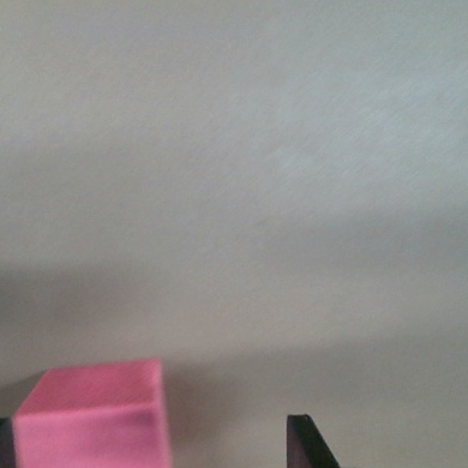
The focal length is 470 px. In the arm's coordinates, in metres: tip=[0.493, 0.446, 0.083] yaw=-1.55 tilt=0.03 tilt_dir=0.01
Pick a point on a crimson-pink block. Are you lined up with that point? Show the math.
Crimson-pink block: pixel (96, 442)
Spot straight below the gripper: (155, 390)
Offset right in the image ≈ -0.023 m
Offset up in the image ≈ -0.018 m
Image right, in the arm's axes = (cos(yaw), sin(yaw)) = (cos(-1.55), sin(-1.55)) = (0.021, -1.000)
Image up, in the arm's axes = (-sin(yaw), cos(yaw)) = (1.000, 0.021)
Move = offset right * image right + offset up * image up = -0.023 * (0.021, -1.000) + (-0.018) * (1.000, 0.021) = (-0.018, 0.023) m
New position = tip + move = (0.493, 0.446) + (-0.018, 0.023) = (0.475, 0.469) m
Distance to move = sqrt((-0.018)^2 + 0.023^2) = 0.029 m
Lined up (within 0.02 m)? 0.029 >= 0.02, so no
